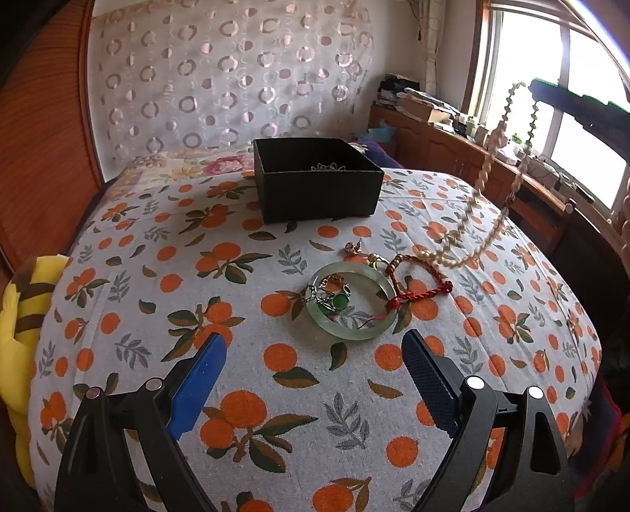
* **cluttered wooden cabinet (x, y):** 433,134
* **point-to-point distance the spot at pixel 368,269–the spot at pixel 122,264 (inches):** 9.4
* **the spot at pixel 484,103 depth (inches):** 49.5
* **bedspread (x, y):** 197,276
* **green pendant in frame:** Yes.
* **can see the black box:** Yes.
